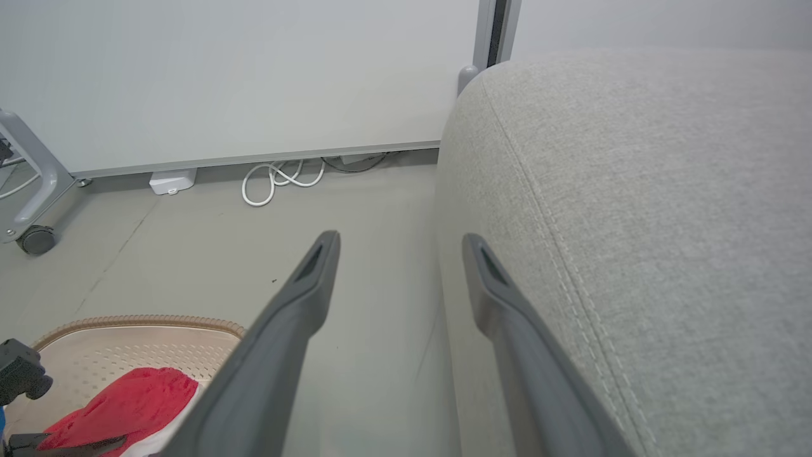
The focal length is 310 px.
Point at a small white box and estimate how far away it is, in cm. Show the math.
Position in the image: (171, 182)
Endpoints: (150, 184), (194, 180)
Size in pixels = √((194 - 150)² + (184 - 180)²) = 44 px
Actual size ≈ 10.2 cm
Distance = focal length × actual size / size in pixels = 310 × 10.2 / 44 = 71.9 cm
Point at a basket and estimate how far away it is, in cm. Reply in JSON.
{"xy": [140, 320], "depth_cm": 34.1}
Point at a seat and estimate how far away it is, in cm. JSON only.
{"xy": [634, 223], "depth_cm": 15.5}
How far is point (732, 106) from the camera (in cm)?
20.6
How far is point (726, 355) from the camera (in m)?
0.11
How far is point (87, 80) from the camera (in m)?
0.56
